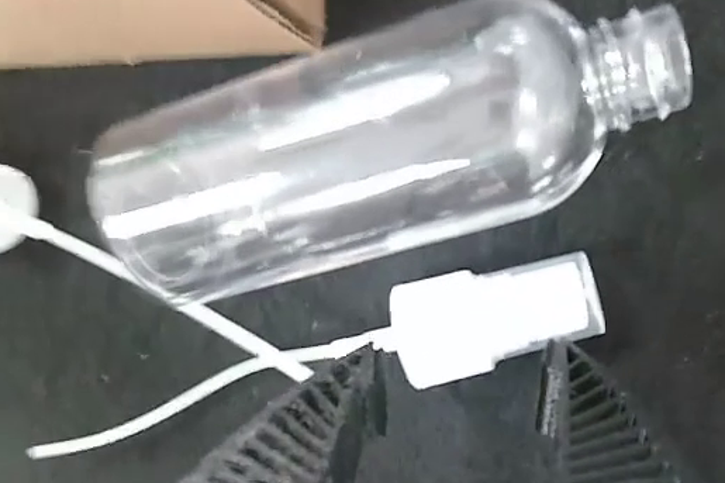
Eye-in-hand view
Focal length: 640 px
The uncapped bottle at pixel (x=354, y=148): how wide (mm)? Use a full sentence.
The uncapped bottle at pixel (x=354, y=148) is roughly 41 millimeters across.
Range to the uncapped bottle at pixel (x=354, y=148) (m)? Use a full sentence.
Measured from the camera, the uncapped bottle at pixel (x=354, y=148) is 0.120 meters away.
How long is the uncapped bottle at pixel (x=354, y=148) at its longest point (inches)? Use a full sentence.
Taking its longest dimension, the uncapped bottle at pixel (x=354, y=148) measures about 4.4 inches.
